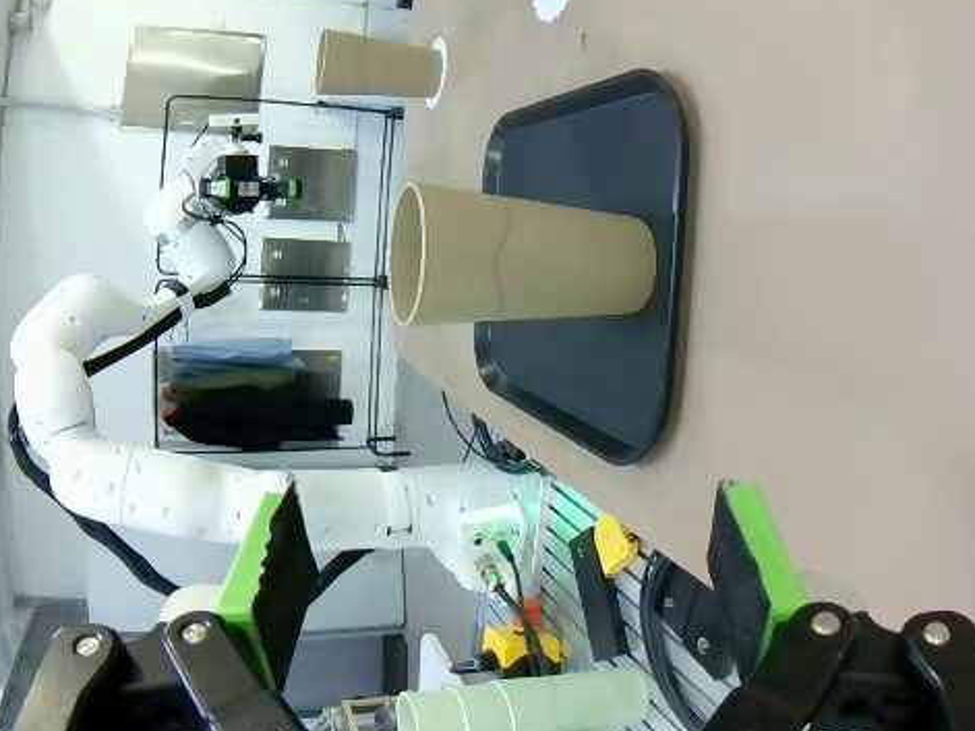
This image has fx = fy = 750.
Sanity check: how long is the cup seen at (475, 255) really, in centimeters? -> About 17.1 cm
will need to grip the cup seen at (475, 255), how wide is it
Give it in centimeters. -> About 7.1 cm
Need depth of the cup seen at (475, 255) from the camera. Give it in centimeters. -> About 42.1 cm
